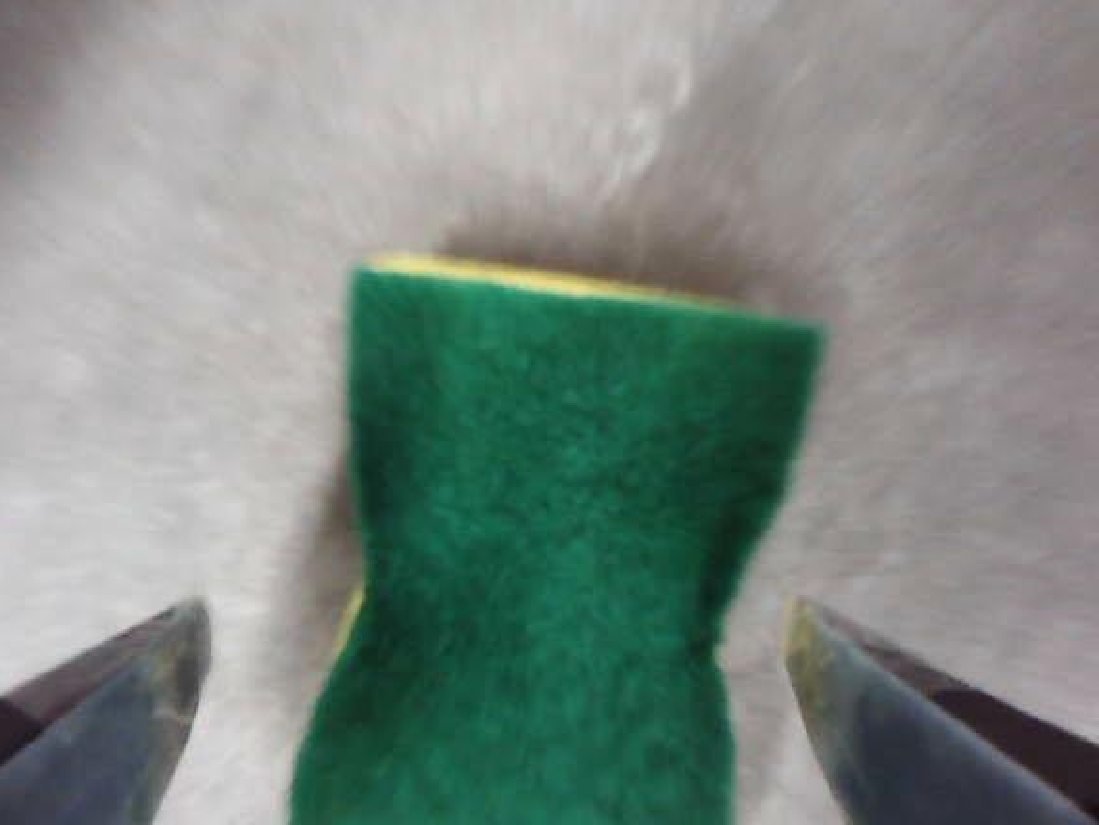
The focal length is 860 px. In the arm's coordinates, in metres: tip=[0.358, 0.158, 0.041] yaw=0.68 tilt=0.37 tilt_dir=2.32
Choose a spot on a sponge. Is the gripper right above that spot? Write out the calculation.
Sponge: at (572, 446)
Spot straight below the gripper: (499, 621)
Gap right in the picture ≈ 0.009 m
Gap up in the picture ≈ 0.027 m
Picture right, in the arm's axes = (cos(yaw), sin(yaw)) = (cos(0.68), sin(0.68)) = (0.778, 0.629)
Picture up, in the arm's axes = (-sin(yaw), cos(yaw)) = (-0.629, 0.778)
Move = gap right × picture right + gap up × picture up = 0.009 × (0.778, 0.629) + 0.027 × (-0.629, 0.778) = (-0.010, 0.027) m
Target = tip + move = (0.358, 0.158) + (-0.010, 0.027) = (0.348, 0.185) m
Distance to move = √((-0.010)² + 0.027²) = 0.029 m
Lined up (within 0.02 m)? 0.029 ≥ 0.02, so no
